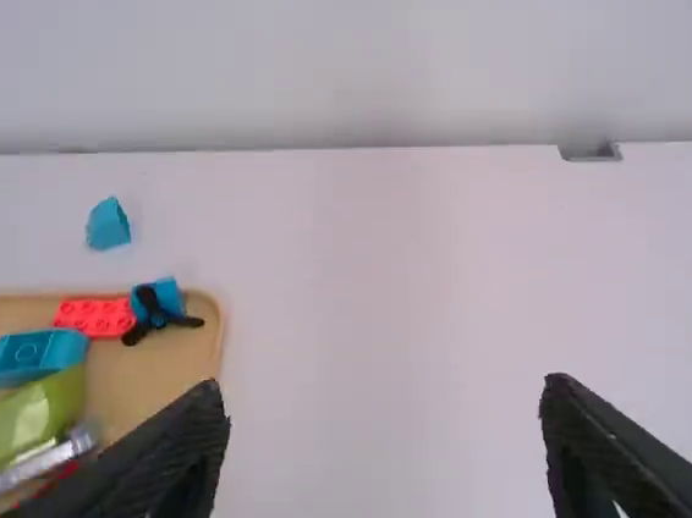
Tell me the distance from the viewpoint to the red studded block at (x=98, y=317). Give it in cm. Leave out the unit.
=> 35.5
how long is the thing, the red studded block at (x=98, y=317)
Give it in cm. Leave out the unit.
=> 6.2
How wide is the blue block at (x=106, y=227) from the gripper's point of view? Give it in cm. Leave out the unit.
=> 3.4
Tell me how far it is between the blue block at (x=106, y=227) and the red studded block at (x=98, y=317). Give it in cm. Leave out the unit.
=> 9.0
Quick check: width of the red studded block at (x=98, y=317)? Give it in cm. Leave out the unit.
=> 3.0
